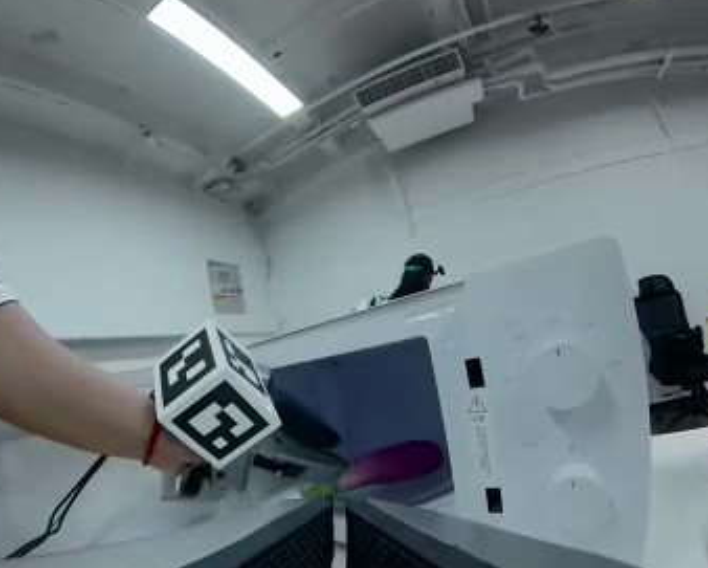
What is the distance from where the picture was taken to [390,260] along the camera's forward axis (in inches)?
124.52

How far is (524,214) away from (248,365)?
2.99 m

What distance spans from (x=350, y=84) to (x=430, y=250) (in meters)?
1.58

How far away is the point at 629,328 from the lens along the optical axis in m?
0.14

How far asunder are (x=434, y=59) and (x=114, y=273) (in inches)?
115.29

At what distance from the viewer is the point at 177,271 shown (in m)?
2.65

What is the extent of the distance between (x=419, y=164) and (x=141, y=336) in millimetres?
2957

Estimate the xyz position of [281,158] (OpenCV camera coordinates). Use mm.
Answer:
(-713, -1285, 3133)

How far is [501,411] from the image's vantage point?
0.584ft

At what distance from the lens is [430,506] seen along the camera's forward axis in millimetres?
268

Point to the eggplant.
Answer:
(392,466)

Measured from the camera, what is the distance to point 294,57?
2422 millimetres

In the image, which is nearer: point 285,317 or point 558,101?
point 558,101

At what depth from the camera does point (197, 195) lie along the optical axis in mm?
3139

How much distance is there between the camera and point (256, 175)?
324.9cm

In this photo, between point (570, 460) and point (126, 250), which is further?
point (126, 250)

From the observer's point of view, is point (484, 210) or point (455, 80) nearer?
point (455, 80)

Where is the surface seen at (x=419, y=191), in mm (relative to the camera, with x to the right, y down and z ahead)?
(643, -912, 3103)
